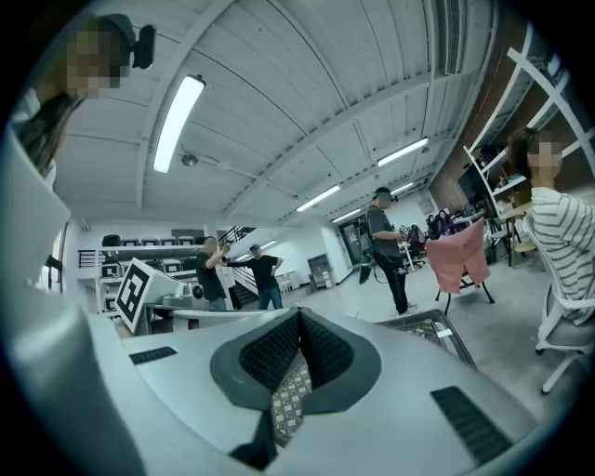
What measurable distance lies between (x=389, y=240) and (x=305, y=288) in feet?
13.67

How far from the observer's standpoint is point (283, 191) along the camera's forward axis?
335.4cm

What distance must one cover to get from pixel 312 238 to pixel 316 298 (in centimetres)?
213.7

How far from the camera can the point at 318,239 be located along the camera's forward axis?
506.5cm

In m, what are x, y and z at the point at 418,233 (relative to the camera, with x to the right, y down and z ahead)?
(4.103, -0.175, 3.985)

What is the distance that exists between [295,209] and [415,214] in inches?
185.76

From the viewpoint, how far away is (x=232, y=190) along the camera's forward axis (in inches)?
106.34

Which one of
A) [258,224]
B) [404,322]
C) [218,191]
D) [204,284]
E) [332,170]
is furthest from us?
[258,224]

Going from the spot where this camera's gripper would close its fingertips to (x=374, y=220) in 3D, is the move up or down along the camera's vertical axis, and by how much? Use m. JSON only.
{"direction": "up", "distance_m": 0.259}

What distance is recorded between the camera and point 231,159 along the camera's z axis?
6.595 feet

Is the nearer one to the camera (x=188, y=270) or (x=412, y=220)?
(x=188, y=270)

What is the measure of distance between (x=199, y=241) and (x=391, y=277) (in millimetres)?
3073

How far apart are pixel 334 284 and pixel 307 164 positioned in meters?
4.01

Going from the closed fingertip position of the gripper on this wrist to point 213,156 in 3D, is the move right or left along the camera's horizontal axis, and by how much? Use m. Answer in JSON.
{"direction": "left", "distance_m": 1.350}

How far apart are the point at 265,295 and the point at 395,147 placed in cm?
433.2

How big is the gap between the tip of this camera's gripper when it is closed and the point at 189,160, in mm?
2013

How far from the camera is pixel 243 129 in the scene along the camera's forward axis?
158.2 centimetres

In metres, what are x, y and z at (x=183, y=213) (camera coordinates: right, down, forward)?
(-2.543, -0.559, 2.533)

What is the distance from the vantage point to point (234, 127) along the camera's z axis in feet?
4.95

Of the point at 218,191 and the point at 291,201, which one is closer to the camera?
the point at 218,191

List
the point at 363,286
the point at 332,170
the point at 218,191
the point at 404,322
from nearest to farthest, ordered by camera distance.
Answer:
the point at 404,322 → the point at 218,191 → the point at 332,170 → the point at 363,286

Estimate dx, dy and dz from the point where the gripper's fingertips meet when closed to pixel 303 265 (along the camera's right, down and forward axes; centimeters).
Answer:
(14.9, 94.9, 510.5)

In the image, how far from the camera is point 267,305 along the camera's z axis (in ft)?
7.76

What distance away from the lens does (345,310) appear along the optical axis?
2522 millimetres

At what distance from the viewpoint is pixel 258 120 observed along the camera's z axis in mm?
1521

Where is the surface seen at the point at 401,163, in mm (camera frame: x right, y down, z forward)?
(3019, -2259, 3343)

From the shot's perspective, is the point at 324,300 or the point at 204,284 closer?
the point at 204,284
